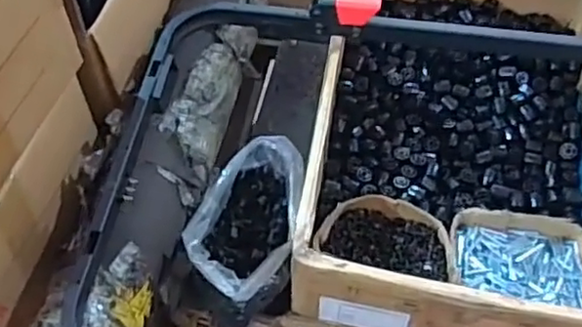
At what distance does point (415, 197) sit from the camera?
88.0 cm

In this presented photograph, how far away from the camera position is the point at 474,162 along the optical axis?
3.049ft

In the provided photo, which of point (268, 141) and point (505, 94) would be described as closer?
point (268, 141)

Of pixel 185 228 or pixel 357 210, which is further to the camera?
pixel 357 210

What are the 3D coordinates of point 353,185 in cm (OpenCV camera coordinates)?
(8.1, 2.9, 89.1)

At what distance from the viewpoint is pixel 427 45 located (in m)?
0.97

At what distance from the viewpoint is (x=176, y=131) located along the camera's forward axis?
783 millimetres

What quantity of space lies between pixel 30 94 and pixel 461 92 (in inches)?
23.08

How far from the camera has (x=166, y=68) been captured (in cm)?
79.5

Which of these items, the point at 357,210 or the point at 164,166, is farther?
the point at 357,210

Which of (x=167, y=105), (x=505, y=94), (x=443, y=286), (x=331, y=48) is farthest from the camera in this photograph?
(x=505, y=94)

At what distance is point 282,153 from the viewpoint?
834 mm

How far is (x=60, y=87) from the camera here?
715mm

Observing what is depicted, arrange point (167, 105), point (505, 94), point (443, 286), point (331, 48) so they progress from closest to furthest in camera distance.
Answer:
point (443, 286) → point (167, 105) → point (331, 48) → point (505, 94)

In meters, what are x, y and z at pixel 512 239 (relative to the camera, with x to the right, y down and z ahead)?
(0.273, 0.094, 0.863)

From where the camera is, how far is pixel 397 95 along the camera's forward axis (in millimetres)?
957

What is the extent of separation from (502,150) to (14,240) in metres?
0.64

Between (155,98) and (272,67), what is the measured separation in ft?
1.20

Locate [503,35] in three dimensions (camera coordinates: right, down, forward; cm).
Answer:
(29.8, -18.3, 96.3)

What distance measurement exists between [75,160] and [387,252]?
403 millimetres

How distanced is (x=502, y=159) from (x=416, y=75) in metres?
0.16

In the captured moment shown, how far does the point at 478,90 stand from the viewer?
953mm

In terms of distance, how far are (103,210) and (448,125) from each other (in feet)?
1.64
